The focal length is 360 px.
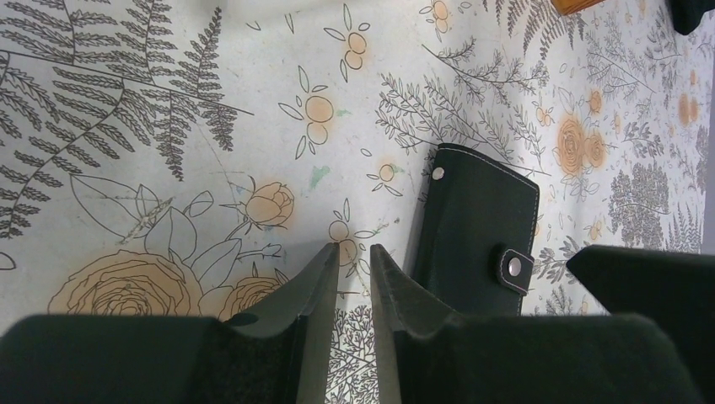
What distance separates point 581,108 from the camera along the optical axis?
275mm

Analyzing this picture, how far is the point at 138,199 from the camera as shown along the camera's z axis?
11.2 cm

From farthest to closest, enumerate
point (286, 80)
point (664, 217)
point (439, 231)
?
point (664, 217) > point (439, 231) > point (286, 80)

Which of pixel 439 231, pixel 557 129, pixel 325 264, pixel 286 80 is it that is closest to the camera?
pixel 325 264

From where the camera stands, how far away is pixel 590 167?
0.287 metres

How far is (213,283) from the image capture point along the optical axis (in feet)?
0.409

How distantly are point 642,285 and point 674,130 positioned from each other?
392 mm

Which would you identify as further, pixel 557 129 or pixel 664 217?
pixel 664 217

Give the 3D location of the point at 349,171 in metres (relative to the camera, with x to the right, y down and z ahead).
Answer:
(-0.004, -0.015, 0.156)

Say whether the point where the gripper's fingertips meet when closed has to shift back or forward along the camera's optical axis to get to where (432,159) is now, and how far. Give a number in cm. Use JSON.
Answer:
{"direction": "forward", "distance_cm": 3.5}

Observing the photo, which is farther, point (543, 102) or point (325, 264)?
point (543, 102)

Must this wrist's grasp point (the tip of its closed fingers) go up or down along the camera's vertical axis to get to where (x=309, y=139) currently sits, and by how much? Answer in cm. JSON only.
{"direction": "up", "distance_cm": 4.5}

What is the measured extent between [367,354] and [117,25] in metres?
0.154

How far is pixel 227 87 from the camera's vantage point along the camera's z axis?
0.126 meters

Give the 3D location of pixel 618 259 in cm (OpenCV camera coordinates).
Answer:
(9.4, 2.0, 13.0)

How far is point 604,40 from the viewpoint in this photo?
29.8cm

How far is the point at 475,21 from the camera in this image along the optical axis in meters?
0.202

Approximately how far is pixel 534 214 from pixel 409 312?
0.161m

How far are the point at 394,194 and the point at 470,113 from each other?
7.1 centimetres

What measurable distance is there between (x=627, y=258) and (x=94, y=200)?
17.6 cm

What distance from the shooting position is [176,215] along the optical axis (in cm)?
11.8

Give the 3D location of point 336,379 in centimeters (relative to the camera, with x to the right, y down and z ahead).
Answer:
(-1.0, 7.4, 15.4)

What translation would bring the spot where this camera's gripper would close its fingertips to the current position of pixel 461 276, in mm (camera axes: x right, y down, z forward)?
(52, 16, 27)

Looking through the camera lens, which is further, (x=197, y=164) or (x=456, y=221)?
(x=456, y=221)

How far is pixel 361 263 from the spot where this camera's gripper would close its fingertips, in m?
0.013

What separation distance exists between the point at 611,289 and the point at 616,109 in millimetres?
251

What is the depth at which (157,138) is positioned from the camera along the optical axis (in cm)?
11.4
